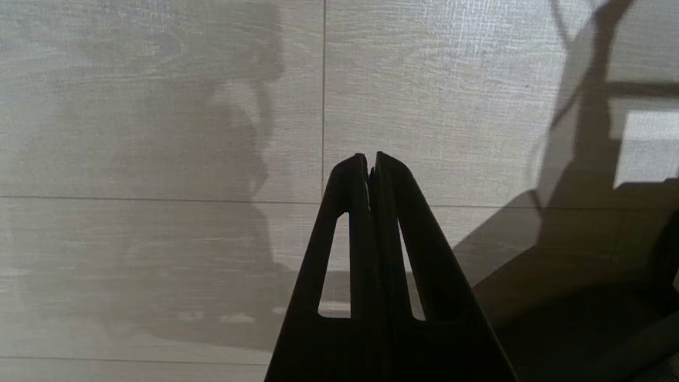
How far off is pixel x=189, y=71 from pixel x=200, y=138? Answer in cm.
5.9
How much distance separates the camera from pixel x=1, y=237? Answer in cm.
48.9
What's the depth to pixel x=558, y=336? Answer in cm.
45.6
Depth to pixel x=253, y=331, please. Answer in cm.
53.2
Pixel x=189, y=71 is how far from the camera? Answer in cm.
42.1
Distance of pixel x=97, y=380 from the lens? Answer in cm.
56.4
